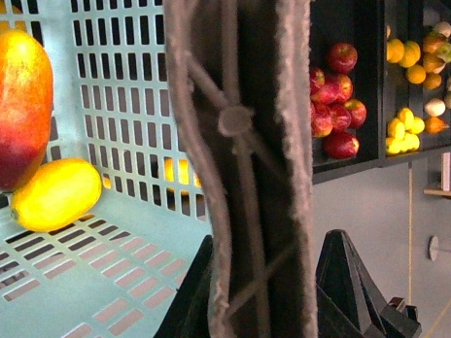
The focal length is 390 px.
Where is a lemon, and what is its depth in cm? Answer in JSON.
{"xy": [57, 195], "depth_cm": 31.8}
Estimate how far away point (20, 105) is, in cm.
26.1
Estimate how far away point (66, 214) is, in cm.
32.6
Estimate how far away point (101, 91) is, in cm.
32.9
